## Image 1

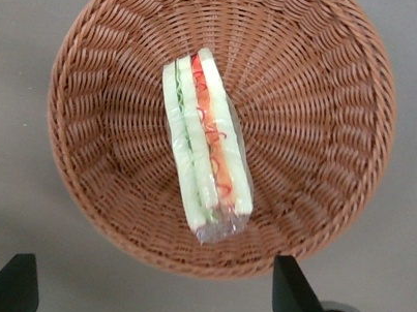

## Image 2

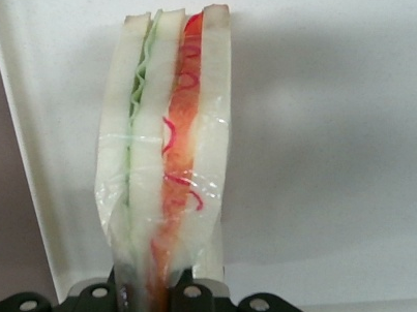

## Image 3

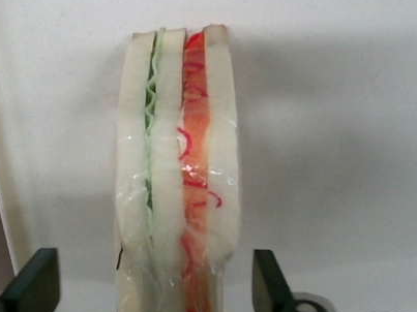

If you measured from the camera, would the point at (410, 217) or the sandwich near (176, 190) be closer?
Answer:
The closer one is the sandwich near (176, 190).
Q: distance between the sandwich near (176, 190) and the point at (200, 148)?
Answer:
Looks like 17 millimeters.
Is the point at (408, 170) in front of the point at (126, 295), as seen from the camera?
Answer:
No.
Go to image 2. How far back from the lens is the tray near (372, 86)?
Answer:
213 millimeters from the camera.
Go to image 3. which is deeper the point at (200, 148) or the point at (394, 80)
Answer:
It would be the point at (394, 80).
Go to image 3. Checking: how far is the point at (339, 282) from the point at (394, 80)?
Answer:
Somewhere around 124 millimeters.
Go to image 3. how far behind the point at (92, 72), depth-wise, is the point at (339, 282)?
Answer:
My estimate is 52 millimeters.
